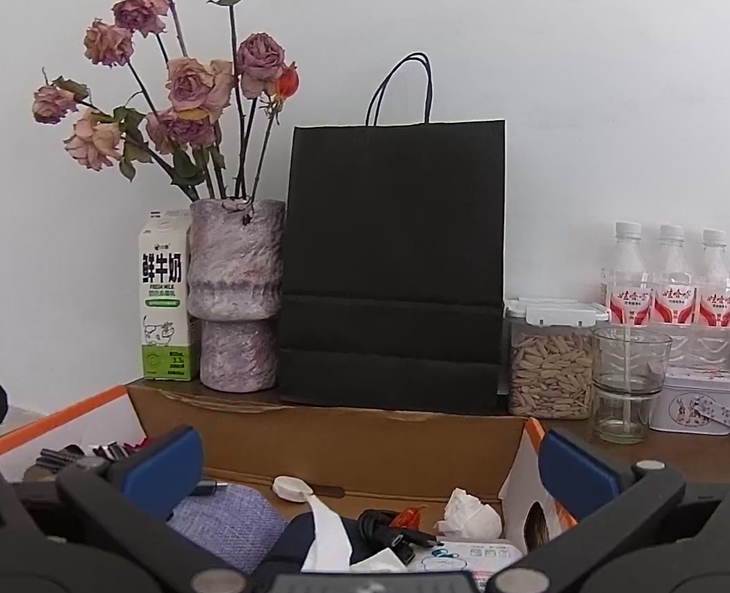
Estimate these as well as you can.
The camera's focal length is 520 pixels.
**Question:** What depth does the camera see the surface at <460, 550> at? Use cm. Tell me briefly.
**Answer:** The surface at <460, 550> sits 22.9cm from the camera.

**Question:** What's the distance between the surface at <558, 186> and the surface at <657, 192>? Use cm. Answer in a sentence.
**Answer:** In the real scene, the surface at <558, 186> and the surface at <657, 192> are separated by 13.6cm, point to point.

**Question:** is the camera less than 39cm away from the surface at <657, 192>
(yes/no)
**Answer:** No

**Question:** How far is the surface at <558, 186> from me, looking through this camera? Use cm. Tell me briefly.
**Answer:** The surface at <558, 186> lies at roughly 61.6cm from the camera.

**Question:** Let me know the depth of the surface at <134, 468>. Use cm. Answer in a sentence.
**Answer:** The estimated depth of the surface at <134, 468> from the camera is 9.3cm.

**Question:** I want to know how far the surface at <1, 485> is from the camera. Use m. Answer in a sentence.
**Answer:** In camera coordinates, the surface at <1, 485> has a depth of 0.067m.

